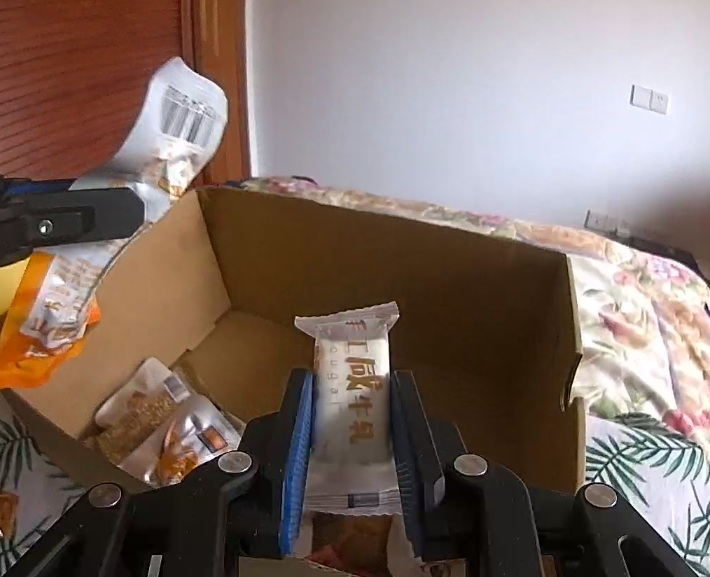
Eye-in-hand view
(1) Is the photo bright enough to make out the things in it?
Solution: Yes, the scene is lit well enough to see the objects clearly.
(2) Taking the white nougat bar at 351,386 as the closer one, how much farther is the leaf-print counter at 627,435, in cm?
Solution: 15.9 centimetres
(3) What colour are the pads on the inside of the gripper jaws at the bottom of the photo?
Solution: Blue
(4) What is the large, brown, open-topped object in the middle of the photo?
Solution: It is a cardboard box.
